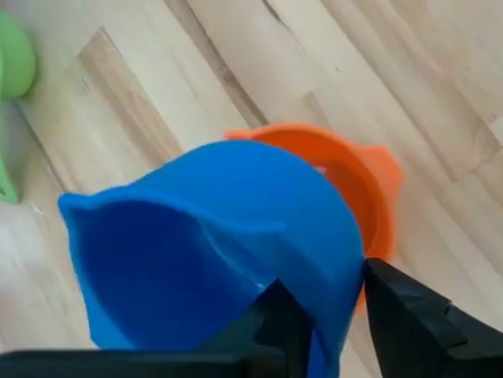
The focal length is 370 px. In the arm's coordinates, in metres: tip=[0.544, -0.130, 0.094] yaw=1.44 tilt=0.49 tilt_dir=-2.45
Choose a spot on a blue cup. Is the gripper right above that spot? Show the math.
Blue cup: pixel (235, 220)
Where the gripper would land: (343, 271)
Error right in the image: about -0.012 m
Error up in the image: about 0.017 m
Image right, in the arm's axes = (cos(yaw), sin(yaw)) = (cos(1.44), sin(1.44)) = (0.130, 0.991)
Image up, in the arm's axes = (-sin(yaw), cos(yaw)) = (-0.991, 0.130)
Move = error right * image right + error up * image up = -0.012 * (0.130, 0.991) + 0.017 * (-0.991, 0.130) = (-0.018, -0.010) m
Target = tip + move = (0.544, -0.130) + (-0.018, -0.010) = (0.526, -0.140) m
Distance to move = sqrt((-0.018)^2 + (-0.010)^2) = 0.021 m
Lined up (within 0.02 m)? 0.021 >= 0.02, so no
